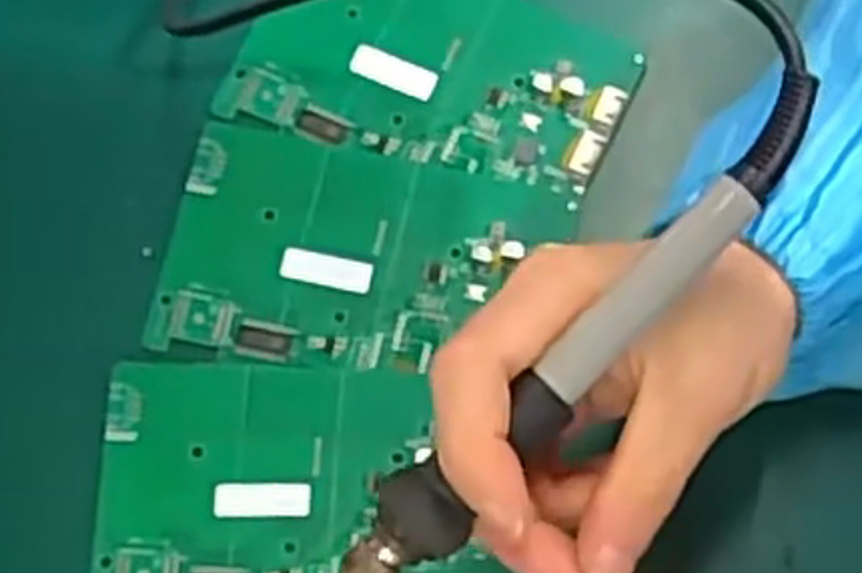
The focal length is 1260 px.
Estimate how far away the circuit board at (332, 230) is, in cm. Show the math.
Edges: (195, 146), (571, 224)
Physical size ≈ 12.9 cm
Apparent size = √((571 - 195)² + (224 - 146)²) = 384 px
Distance from the camera = focal length × physical size / apparent size = 1260 × 12.9 / 384 = 42.3 cm
